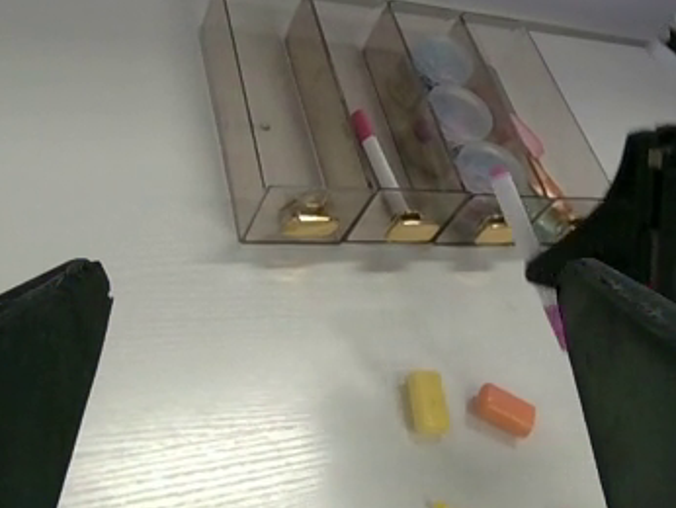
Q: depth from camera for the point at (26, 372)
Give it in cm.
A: 12.0 cm.
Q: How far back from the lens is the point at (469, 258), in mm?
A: 606 mm.
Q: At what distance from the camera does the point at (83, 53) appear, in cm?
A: 57.0 cm.
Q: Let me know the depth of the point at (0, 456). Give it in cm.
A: 11.3 cm.
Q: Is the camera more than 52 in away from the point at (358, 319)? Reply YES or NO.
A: NO.
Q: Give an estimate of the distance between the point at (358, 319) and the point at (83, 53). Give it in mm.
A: 286 mm.
